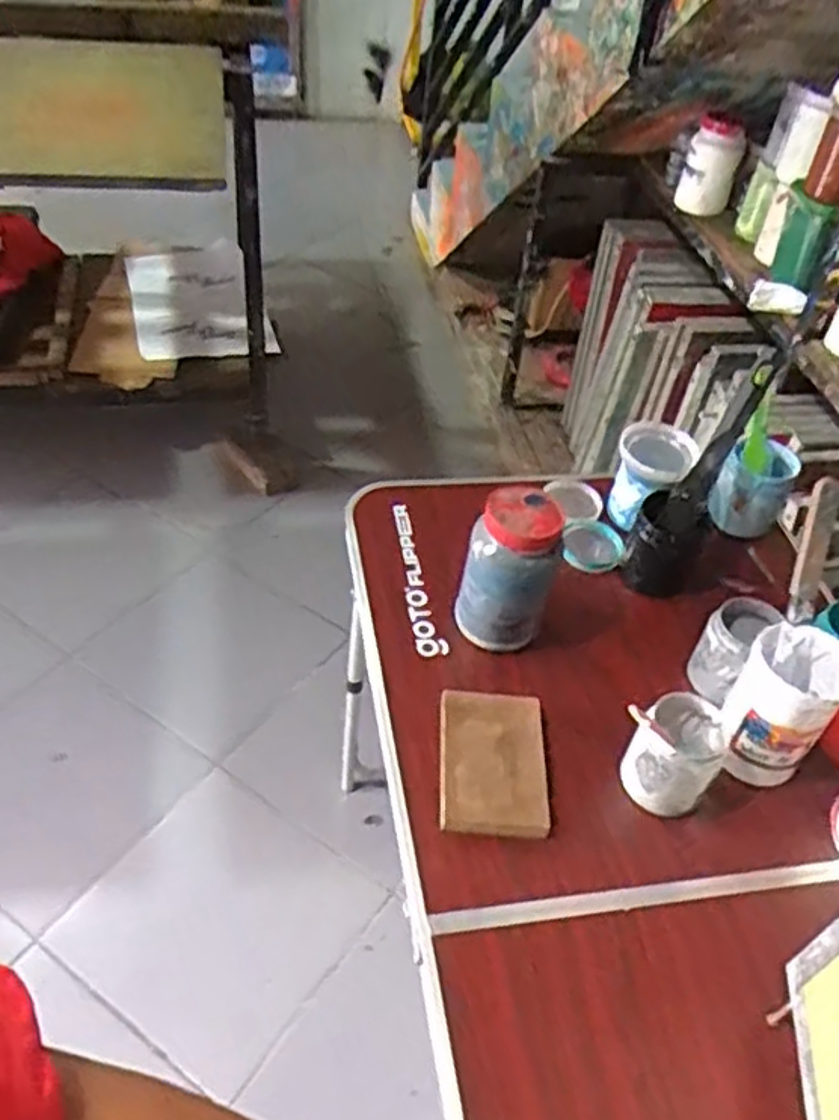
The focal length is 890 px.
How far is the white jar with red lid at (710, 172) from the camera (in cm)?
168.3
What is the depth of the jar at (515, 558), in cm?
97.9
